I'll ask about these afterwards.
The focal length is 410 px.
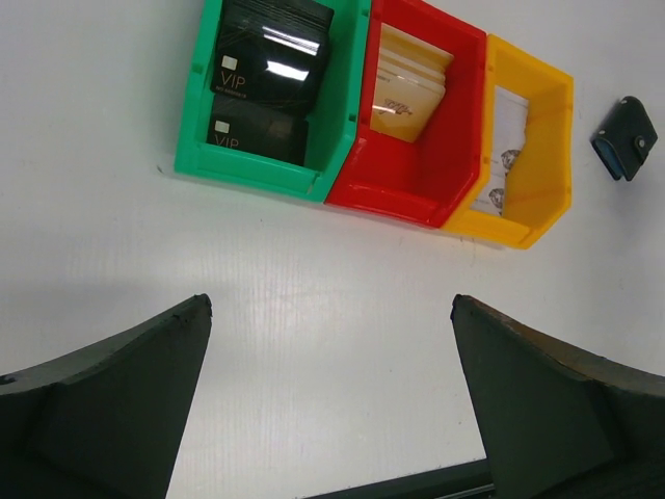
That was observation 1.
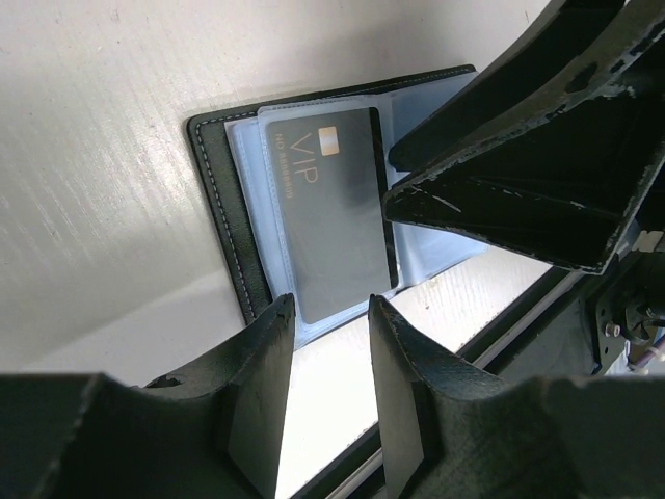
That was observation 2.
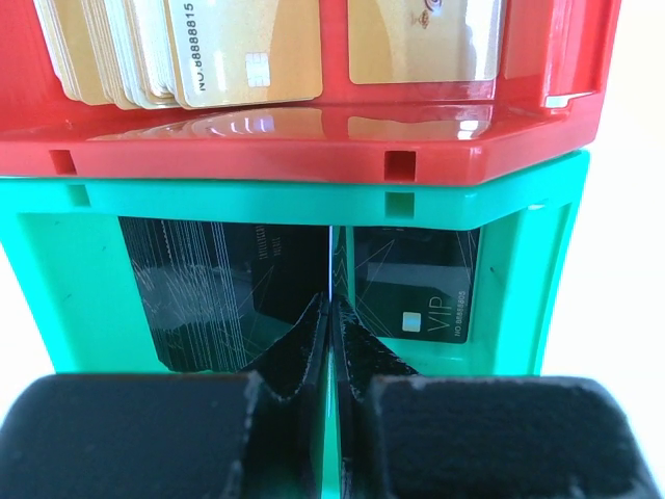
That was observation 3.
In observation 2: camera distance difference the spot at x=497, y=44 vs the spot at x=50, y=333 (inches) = 3.9
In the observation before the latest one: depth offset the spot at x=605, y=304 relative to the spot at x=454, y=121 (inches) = 6.2
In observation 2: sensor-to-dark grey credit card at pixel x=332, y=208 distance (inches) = 6.9
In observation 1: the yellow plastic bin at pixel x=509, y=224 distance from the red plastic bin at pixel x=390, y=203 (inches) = 5.4
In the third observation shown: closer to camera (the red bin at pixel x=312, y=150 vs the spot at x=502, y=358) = red bin at pixel x=312, y=150
